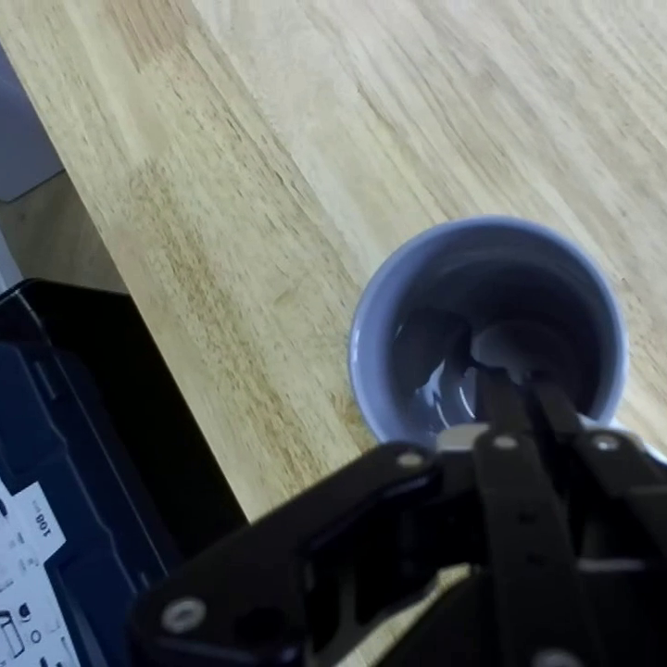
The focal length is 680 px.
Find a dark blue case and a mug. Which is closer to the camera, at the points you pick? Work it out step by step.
Dark blue case: at (69, 463), depth ≈ 63.7 cm
Mug: at (371, 314), depth ≈ 21.7 cm
Depths: 21.7 < 63.7
Answer: mug
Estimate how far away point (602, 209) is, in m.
0.326
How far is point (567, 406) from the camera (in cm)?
14.7
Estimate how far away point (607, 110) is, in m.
0.332
